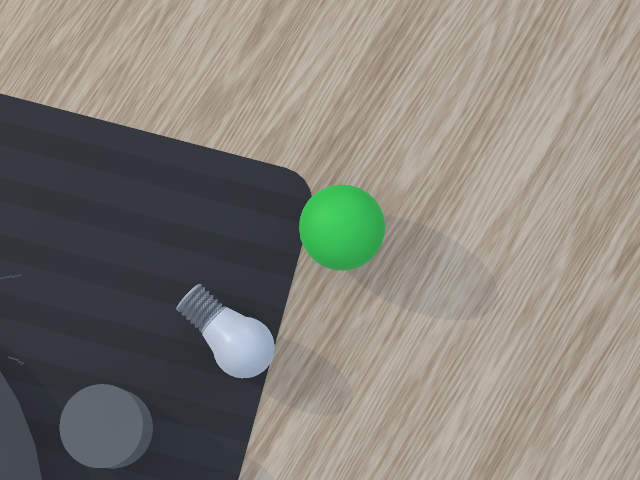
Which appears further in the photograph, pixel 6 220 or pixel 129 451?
pixel 6 220

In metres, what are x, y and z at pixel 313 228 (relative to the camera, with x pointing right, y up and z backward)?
(-0.003, 0.005, -0.617)

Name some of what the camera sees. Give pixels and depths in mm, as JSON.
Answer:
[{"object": "bulb", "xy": [229, 334], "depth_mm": 618}, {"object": "cylinder", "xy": [105, 427], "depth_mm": 600}]

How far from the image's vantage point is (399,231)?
65.3 centimetres

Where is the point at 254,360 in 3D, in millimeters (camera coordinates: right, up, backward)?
(-30, -54, -617)

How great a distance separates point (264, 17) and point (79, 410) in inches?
8.33

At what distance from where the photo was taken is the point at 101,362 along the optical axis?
0.642m

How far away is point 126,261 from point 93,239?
1.9 cm

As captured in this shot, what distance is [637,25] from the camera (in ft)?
2.198

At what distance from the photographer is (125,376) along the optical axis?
64.1 cm

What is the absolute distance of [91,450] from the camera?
59.8 cm

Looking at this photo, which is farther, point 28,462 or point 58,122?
point 58,122

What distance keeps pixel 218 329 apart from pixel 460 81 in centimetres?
17.0

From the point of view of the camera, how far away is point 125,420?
0.600m

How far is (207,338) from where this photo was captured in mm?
625

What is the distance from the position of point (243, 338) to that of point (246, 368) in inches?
0.55

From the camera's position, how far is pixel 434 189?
656 millimetres

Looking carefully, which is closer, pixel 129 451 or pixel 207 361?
pixel 129 451
